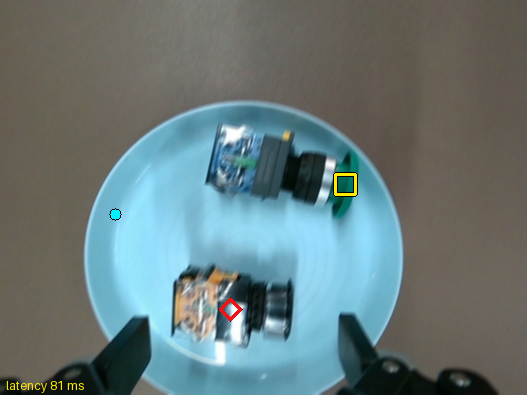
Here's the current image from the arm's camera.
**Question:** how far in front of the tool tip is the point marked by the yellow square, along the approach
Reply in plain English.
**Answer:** Measured along the approach axis, the fingertips are short of the point marked by the yellow square by 1.2 cm.

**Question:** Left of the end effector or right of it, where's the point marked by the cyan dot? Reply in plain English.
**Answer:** The lateral correction needed for the point marked by the cyan dot is to the left.

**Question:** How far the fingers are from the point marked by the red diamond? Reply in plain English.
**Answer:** Measured at the fingertips, my distance to the point marked by the red diamond is 1.5 cm.

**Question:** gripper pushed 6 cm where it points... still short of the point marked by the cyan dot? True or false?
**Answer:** False.

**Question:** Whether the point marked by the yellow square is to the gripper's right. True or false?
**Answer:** True.

